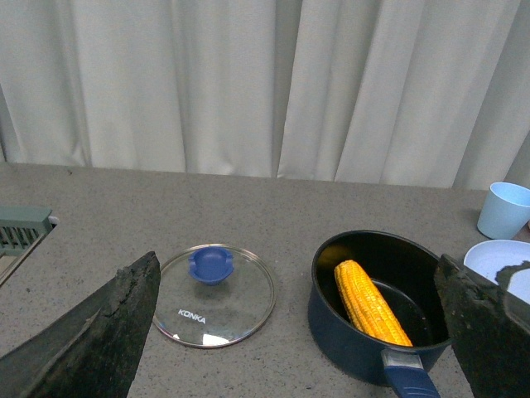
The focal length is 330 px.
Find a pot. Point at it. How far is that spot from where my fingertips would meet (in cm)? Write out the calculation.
Where the fingertips would meet: at (298, 264), depth ≈ 10.2 cm
Pot: at (400, 265), depth ≈ 43.7 cm
Forward = object depth − fingertip depth = 43.7 − 10.2 = 33.5 cm
Right of the fingertips ≈ 17.0 cm
Down from the fingertips ≈ 6.3 cm
Distance = √(forward² + right² + down²) = √(33.5² + 17.0² + 6.3²) = 38.1 cm
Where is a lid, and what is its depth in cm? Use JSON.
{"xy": [216, 293], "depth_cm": 44.3}
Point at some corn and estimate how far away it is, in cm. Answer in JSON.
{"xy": [370, 314], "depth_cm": 35.8}
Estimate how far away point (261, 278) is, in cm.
47.3
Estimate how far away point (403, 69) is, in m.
0.578
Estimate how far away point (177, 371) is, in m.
0.353
